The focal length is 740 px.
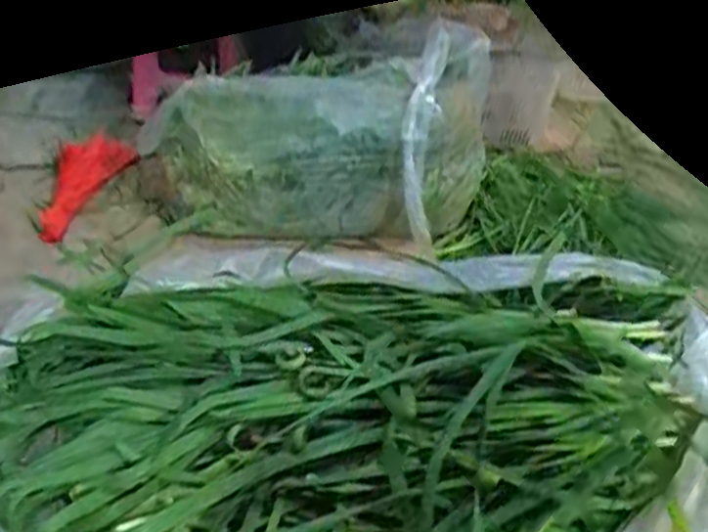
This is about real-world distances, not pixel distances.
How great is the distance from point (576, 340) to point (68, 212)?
3.457 ft

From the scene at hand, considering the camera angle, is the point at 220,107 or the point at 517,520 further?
the point at 220,107

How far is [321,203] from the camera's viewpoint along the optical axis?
1257 millimetres

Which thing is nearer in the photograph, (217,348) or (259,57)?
(217,348)

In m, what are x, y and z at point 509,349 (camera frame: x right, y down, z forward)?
(0.108, 0.058, 0.513)

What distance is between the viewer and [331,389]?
18.36 inches

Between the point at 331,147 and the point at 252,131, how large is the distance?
137 millimetres

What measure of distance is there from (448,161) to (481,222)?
0.605 feet

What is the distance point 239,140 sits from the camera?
45.47 inches

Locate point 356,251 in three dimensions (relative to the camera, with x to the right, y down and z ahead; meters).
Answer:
(0.004, -0.025, 1.321)

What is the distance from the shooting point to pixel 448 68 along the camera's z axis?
1.210m

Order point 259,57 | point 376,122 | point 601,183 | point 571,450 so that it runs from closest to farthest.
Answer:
point 571,450 → point 259,57 → point 376,122 → point 601,183

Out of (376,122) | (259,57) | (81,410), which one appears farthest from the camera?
(376,122)

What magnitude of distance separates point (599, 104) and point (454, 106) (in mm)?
946

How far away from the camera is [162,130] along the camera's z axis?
110.8 cm

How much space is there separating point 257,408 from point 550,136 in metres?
1.508

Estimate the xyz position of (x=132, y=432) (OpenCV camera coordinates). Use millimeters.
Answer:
(-126, 95, 422)

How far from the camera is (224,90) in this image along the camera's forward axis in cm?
108.7

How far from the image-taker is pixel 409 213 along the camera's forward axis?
1259 mm

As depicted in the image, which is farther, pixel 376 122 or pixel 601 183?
pixel 601 183

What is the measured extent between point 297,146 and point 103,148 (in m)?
0.366

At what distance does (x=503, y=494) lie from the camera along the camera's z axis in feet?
1.629

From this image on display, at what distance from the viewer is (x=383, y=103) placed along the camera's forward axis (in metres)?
1.198
